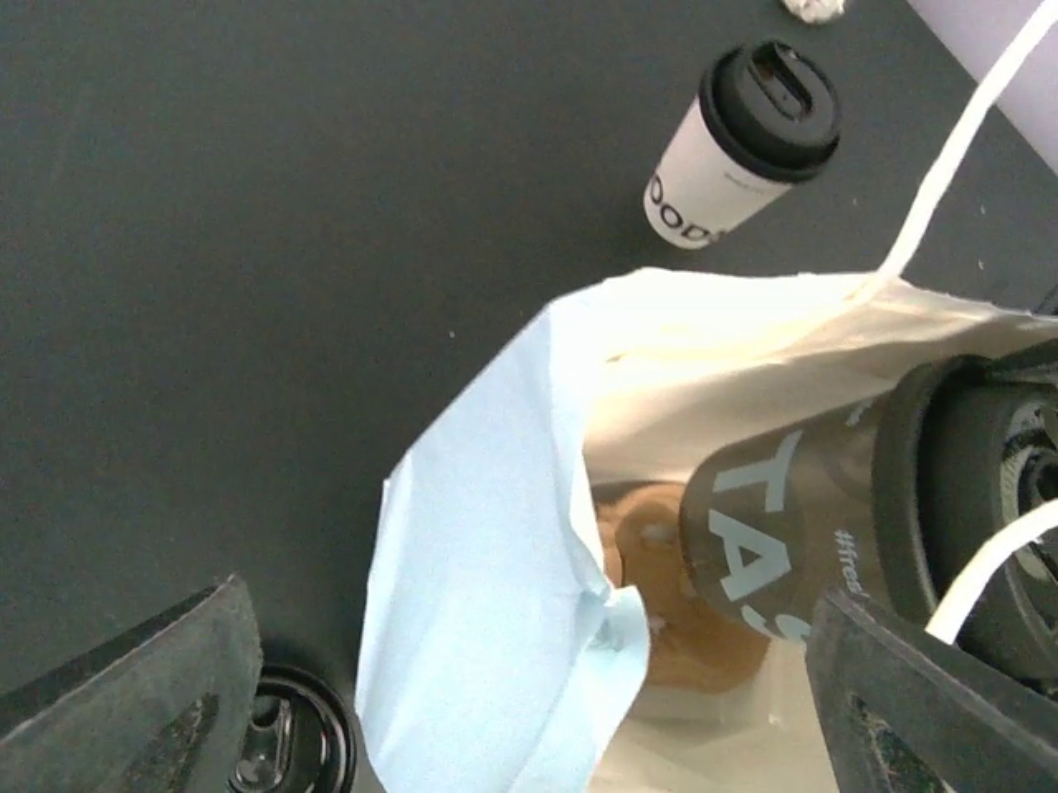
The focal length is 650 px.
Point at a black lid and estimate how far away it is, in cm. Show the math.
Position in the image: (769, 103)
Edges: (712, 66), (830, 154)
Apparent span = √((830 - 712)² + (154 - 66)²) = 147 px
Physical span ≈ 8.2 cm
Distance = focal length · physical span / apparent span = 650 · 8.2 / 147 = 36.3 cm
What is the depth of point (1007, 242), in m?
0.559
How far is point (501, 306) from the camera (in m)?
0.408
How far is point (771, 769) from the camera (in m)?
0.365
